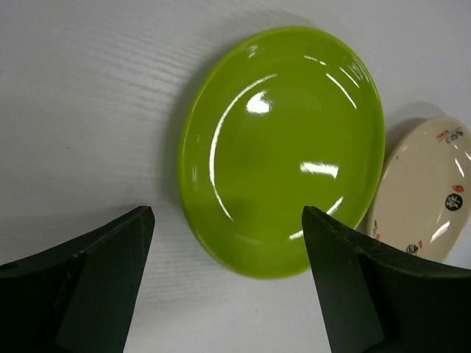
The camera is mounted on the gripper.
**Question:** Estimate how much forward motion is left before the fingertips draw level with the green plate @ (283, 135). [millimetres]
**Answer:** 51 millimetres.

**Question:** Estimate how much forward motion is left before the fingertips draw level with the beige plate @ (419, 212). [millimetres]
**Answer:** 62 millimetres.

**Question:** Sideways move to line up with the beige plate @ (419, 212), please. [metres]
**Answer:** 0.176 metres right.

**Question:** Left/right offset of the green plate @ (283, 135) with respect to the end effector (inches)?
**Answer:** 1.4 inches right.

